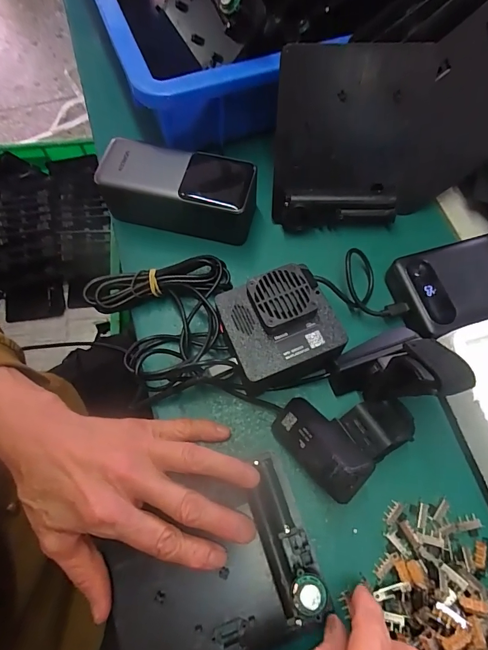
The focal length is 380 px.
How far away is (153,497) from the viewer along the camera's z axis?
23.3 centimetres

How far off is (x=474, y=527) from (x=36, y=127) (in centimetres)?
173.5

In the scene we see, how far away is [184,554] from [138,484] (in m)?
0.052

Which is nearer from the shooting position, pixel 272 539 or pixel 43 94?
pixel 272 539

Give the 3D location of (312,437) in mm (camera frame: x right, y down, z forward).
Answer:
(43, 71, 236)

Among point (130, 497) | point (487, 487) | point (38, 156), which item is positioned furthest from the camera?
point (38, 156)

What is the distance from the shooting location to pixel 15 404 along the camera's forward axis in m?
0.268

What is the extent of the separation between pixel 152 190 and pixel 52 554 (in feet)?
0.864

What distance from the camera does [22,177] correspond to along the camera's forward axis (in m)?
0.904

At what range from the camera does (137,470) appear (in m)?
0.233

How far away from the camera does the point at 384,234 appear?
347 millimetres

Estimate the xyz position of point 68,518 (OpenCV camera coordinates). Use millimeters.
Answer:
(-107, 118, 228)

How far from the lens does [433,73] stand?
268 mm

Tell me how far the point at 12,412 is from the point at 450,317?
0.326 m

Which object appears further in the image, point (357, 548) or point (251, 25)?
point (251, 25)

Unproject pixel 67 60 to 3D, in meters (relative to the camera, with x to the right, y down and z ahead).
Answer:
(-0.741, -1.109, 1.576)

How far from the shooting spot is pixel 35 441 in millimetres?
245

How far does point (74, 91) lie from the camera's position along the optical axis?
4.977 ft

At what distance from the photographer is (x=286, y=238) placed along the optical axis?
342 millimetres

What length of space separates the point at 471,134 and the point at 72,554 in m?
0.423

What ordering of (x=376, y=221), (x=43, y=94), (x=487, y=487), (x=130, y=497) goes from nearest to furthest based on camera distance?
(x=130, y=497)
(x=487, y=487)
(x=376, y=221)
(x=43, y=94)

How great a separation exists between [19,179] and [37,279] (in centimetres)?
25.4

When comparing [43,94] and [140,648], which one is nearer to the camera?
[140,648]
